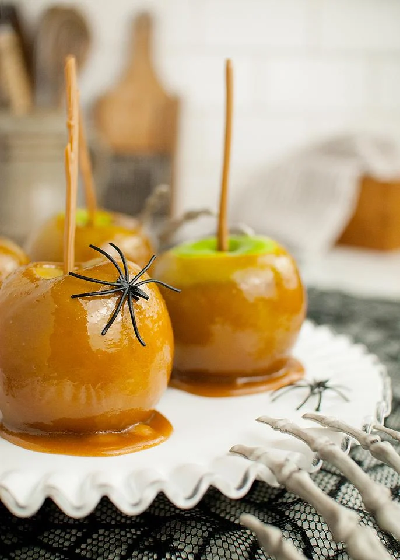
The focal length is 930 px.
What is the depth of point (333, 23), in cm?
128.6
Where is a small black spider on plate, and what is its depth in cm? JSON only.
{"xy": [312, 391], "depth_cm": 44.5}
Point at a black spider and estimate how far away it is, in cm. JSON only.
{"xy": [123, 287], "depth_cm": 40.2}
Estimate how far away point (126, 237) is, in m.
0.518
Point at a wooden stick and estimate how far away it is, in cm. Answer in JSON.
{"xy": [70, 163], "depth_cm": 40.2}
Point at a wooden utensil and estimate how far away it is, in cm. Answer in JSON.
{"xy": [138, 127], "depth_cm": 130.9}
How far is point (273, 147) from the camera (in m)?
1.384
